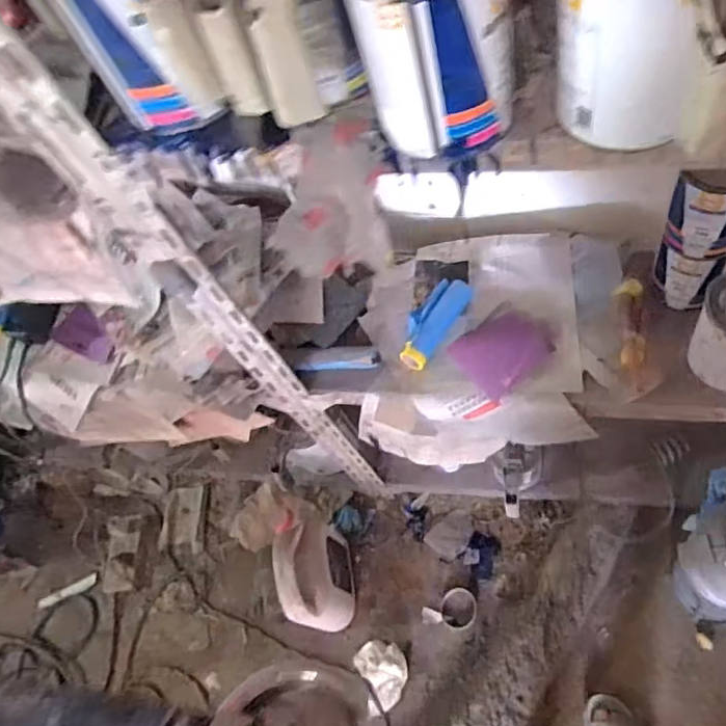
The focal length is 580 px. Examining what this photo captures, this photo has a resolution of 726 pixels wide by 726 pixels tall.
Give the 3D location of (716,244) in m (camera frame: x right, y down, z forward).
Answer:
(0.485, -0.163, 0.717)

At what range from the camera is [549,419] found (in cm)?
85.9

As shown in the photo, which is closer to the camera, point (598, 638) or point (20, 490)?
point (598, 638)

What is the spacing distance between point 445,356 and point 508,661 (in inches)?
27.45

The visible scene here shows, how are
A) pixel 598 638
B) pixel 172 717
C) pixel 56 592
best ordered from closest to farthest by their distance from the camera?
pixel 172 717, pixel 598 638, pixel 56 592

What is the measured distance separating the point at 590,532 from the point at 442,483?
0.365 m

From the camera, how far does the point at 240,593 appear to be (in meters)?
1.441

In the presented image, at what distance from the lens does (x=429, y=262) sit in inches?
39.94

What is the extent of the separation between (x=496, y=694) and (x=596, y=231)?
923 millimetres

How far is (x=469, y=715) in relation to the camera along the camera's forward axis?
3.757 feet

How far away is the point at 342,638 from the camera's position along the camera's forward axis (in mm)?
1358

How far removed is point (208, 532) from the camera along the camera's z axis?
1557mm

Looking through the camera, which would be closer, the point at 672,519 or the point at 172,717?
the point at 172,717

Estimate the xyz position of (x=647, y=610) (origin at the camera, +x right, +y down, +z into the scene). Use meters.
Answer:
(0.629, 0.543, 1.203)

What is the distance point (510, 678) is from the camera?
45.13 inches

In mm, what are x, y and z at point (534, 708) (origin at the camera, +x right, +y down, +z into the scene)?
(342, 675, 1116)

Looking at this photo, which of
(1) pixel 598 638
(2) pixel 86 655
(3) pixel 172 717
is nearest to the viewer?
(3) pixel 172 717

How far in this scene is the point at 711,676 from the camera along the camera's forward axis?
1.137 meters

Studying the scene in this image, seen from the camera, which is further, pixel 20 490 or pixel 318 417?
pixel 20 490

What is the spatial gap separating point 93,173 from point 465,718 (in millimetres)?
1133

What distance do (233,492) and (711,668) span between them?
3.886 feet

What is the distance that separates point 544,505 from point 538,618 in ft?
0.822

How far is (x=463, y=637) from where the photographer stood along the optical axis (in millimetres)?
1253
